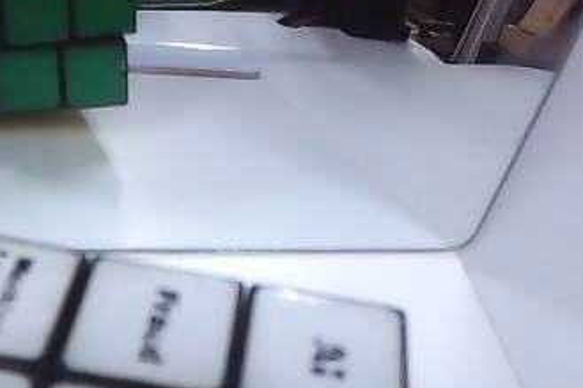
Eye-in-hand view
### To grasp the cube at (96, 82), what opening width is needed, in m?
0.016m

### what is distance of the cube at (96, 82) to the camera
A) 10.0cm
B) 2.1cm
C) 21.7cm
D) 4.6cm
C

